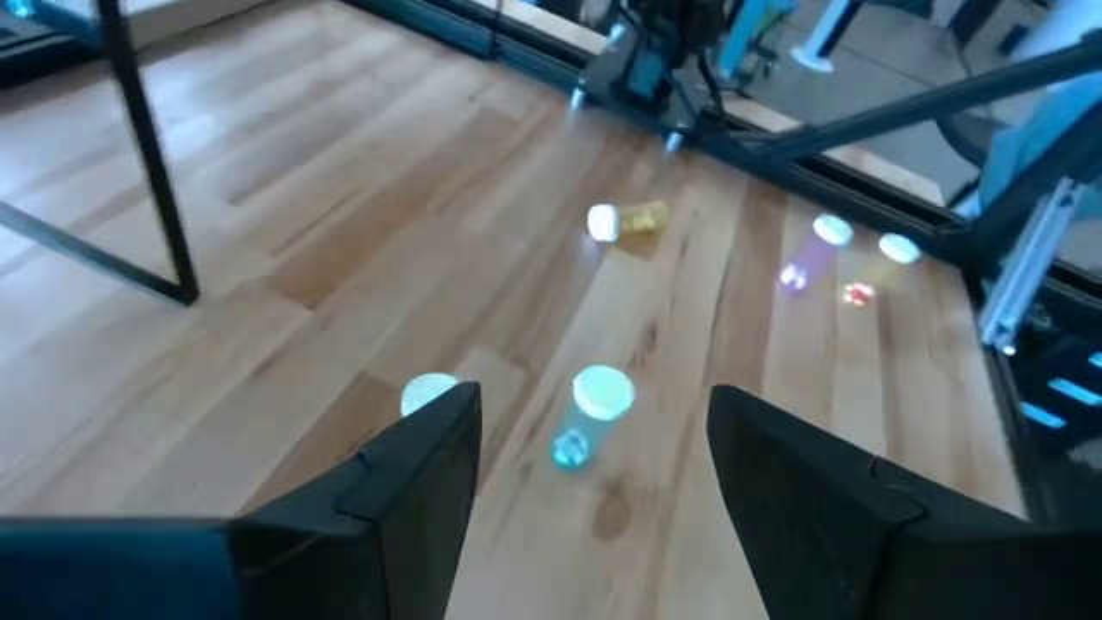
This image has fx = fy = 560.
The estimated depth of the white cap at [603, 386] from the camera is 256 mm.
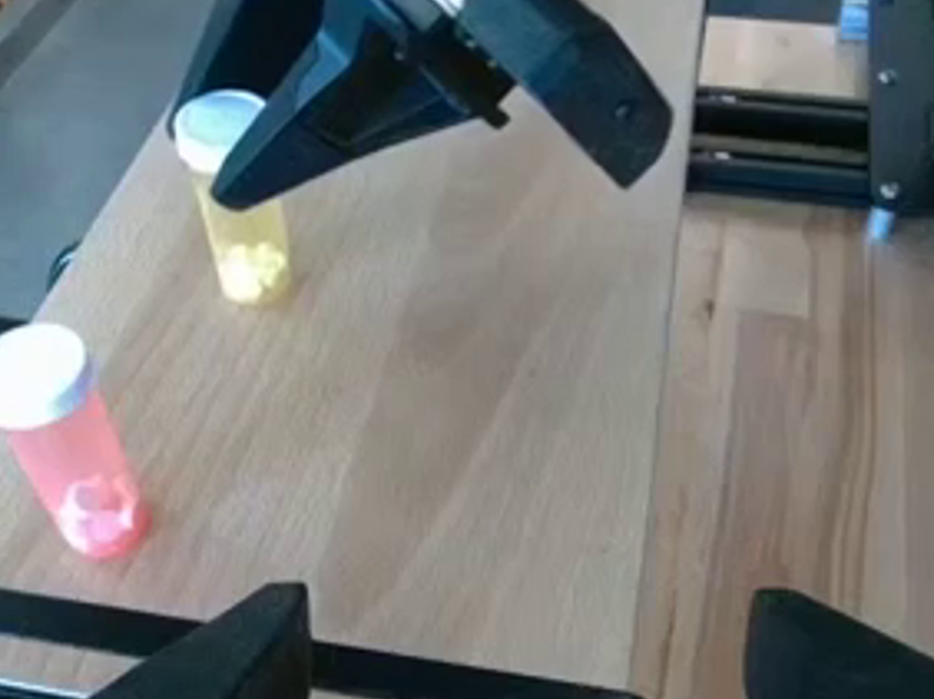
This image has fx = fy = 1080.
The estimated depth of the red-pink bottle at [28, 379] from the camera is 239 mm.
